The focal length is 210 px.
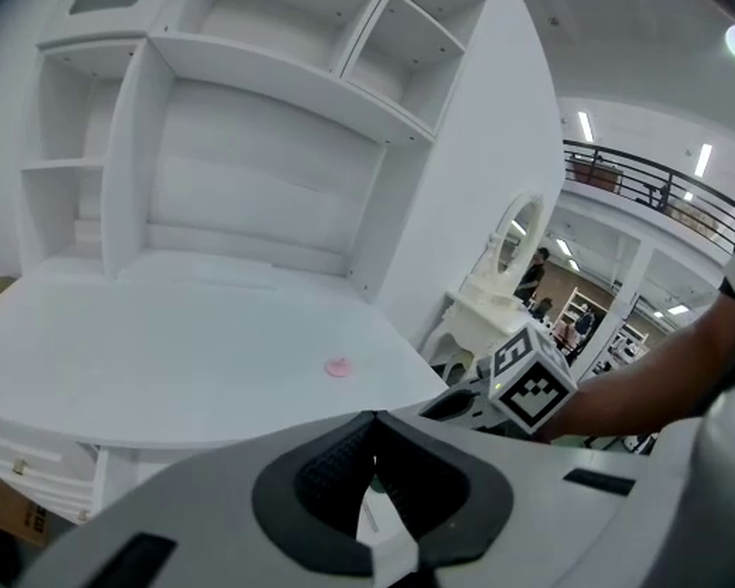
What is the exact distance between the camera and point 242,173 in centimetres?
54.0

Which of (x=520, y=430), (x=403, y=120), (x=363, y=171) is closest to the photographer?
(x=520, y=430)

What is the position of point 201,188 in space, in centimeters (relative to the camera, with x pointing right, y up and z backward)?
(-48.1, 31.2, -50.3)

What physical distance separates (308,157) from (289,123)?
0.394 feet

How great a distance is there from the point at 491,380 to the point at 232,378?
0.33m

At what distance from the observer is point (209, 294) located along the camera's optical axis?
41.7 centimetres

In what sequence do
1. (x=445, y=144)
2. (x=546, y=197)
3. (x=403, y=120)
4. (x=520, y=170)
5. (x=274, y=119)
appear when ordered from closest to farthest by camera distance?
(x=403, y=120), (x=274, y=119), (x=445, y=144), (x=520, y=170), (x=546, y=197)

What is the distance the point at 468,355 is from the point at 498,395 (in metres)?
1.27

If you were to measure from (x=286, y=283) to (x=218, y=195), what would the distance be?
1.114ft

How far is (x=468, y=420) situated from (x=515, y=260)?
1.82 m

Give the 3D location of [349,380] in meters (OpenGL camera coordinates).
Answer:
(-0.031, -0.149, -0.349)

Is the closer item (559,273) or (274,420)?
(274,420)

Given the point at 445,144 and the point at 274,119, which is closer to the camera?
the point at 274,119

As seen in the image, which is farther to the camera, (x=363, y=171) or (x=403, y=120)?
(x=363, y=171)

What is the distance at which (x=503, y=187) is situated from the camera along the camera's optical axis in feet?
3.50

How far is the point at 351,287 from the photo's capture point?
2.520 ft

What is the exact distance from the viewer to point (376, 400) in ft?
1.07

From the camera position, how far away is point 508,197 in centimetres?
112.7

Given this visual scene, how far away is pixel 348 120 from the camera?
1.786 ft

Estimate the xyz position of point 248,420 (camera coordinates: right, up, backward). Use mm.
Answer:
(-148, -154, -219)

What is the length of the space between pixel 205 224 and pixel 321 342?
523mm

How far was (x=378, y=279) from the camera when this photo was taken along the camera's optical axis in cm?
67.7

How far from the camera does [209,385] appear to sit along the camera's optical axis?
23.8 cm
